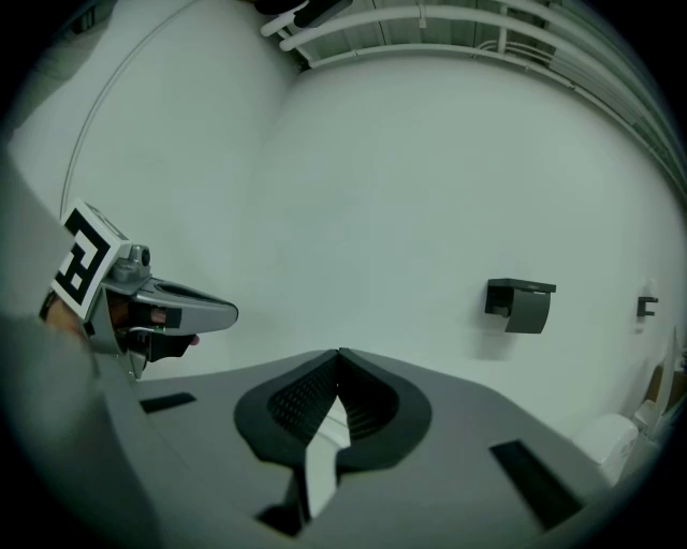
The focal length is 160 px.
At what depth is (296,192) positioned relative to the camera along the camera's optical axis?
1.978 feet

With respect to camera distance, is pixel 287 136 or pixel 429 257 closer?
pixel 429 257

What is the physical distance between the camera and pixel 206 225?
570 mm

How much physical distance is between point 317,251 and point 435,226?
1.259 ft

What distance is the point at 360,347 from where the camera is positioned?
47.3cm

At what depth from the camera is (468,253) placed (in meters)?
0.389

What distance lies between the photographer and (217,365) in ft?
2.066

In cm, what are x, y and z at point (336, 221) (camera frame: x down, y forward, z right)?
(-16.8, 53.3, -1.9)

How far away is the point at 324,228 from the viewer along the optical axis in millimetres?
545

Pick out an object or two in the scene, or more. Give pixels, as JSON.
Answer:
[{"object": "dark paper holder", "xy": [521, 302]}]

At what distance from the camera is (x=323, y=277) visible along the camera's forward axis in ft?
1.751

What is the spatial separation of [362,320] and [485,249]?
16.66 inches

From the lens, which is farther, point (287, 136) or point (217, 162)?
point (287, 136)

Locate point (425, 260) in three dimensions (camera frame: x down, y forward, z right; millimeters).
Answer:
(-31, 431, 239)

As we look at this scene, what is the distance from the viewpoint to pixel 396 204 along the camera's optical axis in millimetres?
468

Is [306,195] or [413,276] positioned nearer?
[413,276]

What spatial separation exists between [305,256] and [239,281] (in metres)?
0.378

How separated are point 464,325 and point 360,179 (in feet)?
1.854
